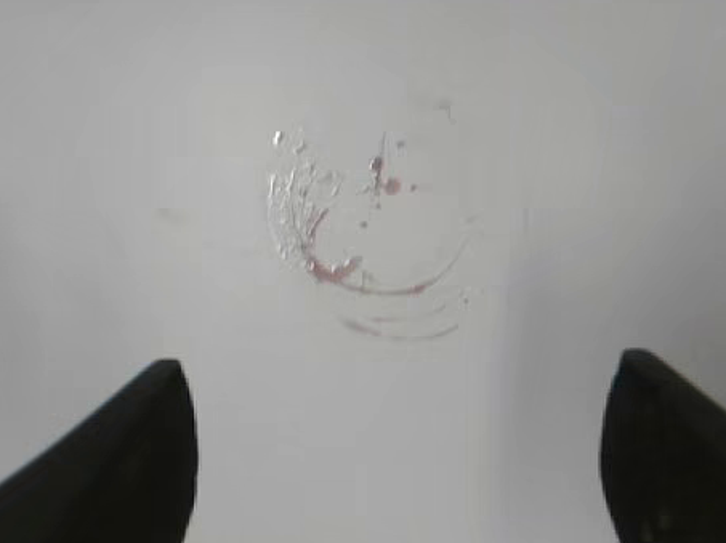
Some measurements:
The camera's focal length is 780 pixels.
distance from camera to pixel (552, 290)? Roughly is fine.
The camera is separated from pixel (552, 290) by 35cm.
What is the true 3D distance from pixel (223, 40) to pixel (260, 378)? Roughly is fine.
The Euclidean distance from pixel (223, 40) to pixel (260, 378) measures 15cm.
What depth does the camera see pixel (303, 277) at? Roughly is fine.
The camera sees pixel (303, 277) at a depth of 36cm.
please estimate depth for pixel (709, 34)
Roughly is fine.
The range from the camera to pixel (709, 34) is 33cm.
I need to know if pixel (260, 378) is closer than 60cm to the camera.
Yep
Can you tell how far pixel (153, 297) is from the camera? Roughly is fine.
The camera sees pixel (153, 297) at a depth of 37cm.
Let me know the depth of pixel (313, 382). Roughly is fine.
The estimated depth of pixel (313, 382) from the camera is 36cm.
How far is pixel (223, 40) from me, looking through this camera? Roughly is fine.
Pixel (223, 40) lies at roughly 35cm from the camera.
